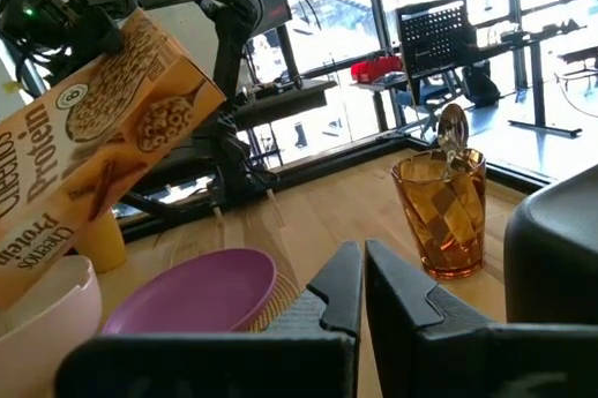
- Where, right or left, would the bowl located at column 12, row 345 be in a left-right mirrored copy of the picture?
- right
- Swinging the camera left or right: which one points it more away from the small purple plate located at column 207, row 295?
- right
